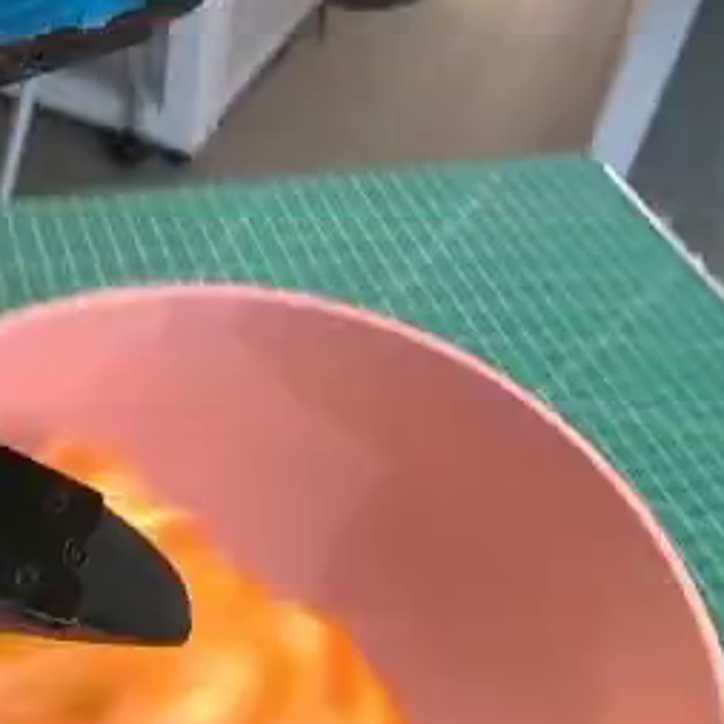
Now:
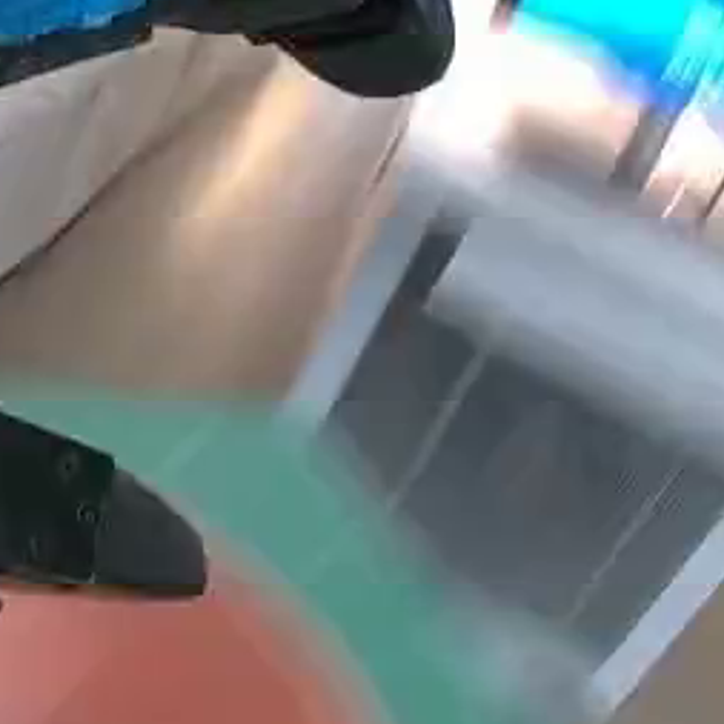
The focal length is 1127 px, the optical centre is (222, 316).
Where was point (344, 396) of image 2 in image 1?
[665, 102]
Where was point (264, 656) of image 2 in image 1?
[537, 464]
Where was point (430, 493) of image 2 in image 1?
out of view
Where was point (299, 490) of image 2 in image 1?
[598, 239]
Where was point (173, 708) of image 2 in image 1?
[445, 524]
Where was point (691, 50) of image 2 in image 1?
out of view
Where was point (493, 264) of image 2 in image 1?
out of view
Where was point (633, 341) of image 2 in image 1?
out of view
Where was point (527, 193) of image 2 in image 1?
out of view
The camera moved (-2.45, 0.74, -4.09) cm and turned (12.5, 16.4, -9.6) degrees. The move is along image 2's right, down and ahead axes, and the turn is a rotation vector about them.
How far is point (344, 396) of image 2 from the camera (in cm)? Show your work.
Same point in image 1: (665, 102)
Lens distortion: small
With the camera's turn undone = (665, 102) rotated by (-12.5, -16.4, 9.6) degrees = (326, 402)
Disparity in x = 326 − 344 = -18 px
Pixels from centre = 326 − 222 = 104 px
Depth = (focal length × move right − pixels from centre × move ahead) ÷ disparity = (1127 × (-2.45) − 104 × (-4.09)) ÷ (-18) = (-2761.15 − (-425.36)) ÷ (-18) = -2335.79 ÷ (-18) = 129.8 cm
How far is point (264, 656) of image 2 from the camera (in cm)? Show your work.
Same point in image 1: (537, 464)
Lens distortion: small
With the camera's turn undone = (537, 464) rotated by (-12.5, -16.4, 9.6) degrees = (165, 742)
Disparity in x = 165 − 264 = -99 px
Pixels from centre = 165 − 222 = -57 px
Depth = (focal length × move right − pixels from centre × move ahead) ÷ disparity = (1127 × (-2.45) − (-57) × (-4.09)) ÷ (-99) = (-2761.15 − 233.13) ÷ (-99) = -2994.28 ÷ (-99) = 30.2 cm
